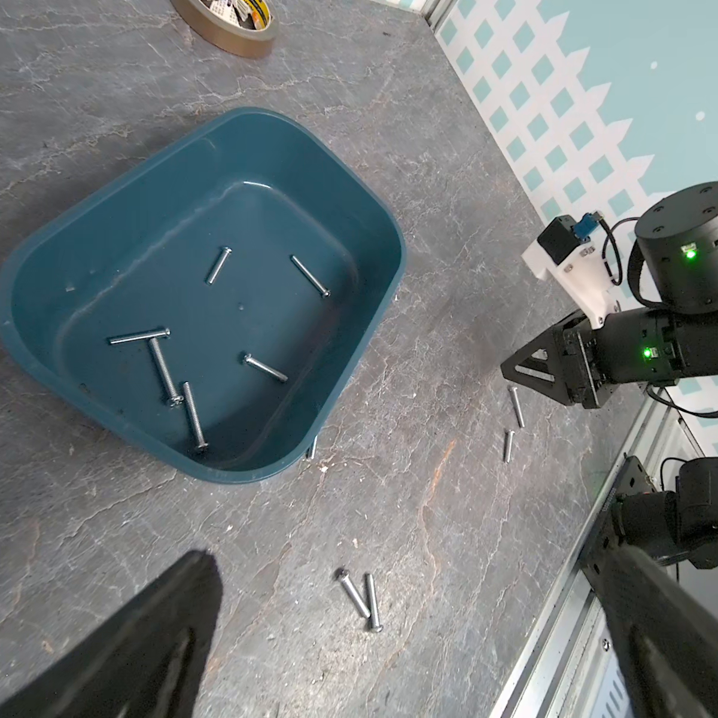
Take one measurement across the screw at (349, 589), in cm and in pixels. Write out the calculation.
Real size ≈ 3.7 cm
Edges: (338, 569), (366, 618)
Apparent size = √((366 - 338)² + (618 - 569)²) = 56 px
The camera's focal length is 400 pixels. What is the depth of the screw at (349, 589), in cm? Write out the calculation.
Distance = focal length × real size / apparent size = 400 × 3.7 / 56 = 26.4 cm
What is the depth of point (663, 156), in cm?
58.8
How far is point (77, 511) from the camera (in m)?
0.21
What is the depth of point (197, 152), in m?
0.27
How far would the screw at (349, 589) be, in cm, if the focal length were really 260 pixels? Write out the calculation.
Distance = focal length × real size / apparent size = 260 × 3.7 / 56 = 17.2 cm
